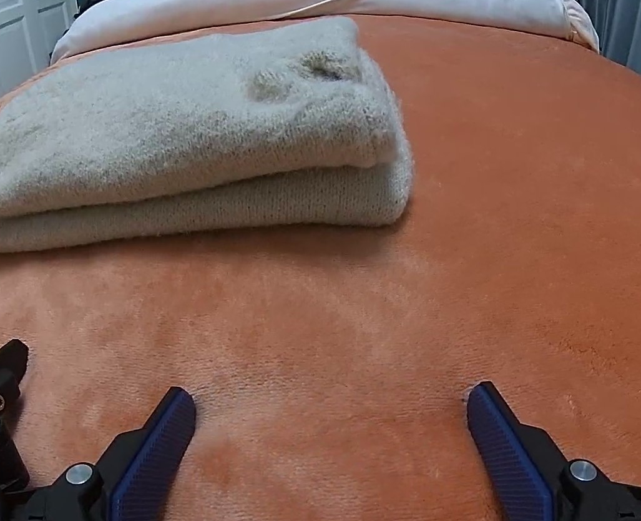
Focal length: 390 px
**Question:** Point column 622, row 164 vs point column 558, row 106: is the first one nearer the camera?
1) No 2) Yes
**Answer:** 2

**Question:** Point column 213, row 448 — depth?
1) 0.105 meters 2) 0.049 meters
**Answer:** 1

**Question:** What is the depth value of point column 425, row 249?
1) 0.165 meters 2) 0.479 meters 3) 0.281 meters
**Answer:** 1

